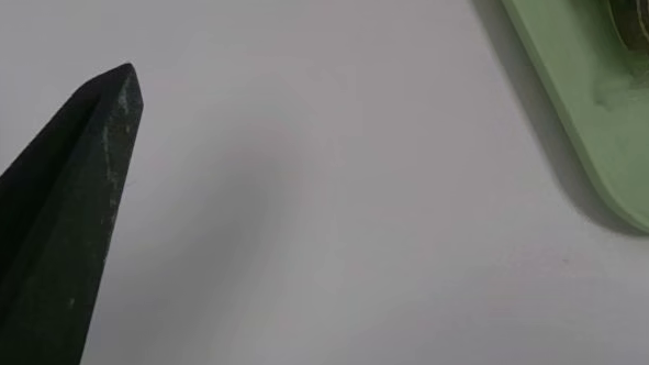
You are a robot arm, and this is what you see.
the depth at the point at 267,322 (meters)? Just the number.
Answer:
0.234
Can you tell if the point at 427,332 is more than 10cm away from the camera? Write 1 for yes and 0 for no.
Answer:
1
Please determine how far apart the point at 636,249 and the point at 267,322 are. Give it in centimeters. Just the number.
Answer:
12.9
